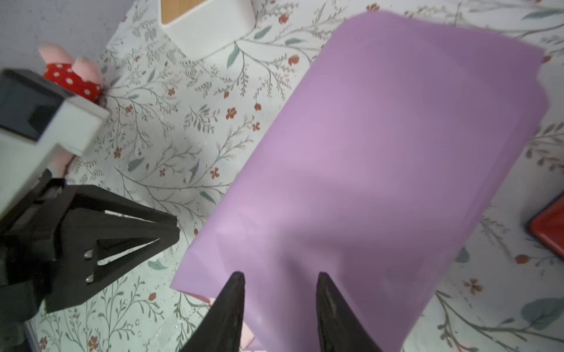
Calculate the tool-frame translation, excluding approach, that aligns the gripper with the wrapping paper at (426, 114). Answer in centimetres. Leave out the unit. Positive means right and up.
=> [+8.7, +6.4]
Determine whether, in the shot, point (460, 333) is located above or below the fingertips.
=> below
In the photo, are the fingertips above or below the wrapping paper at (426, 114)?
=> below
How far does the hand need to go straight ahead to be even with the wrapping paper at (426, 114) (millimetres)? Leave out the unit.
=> 59
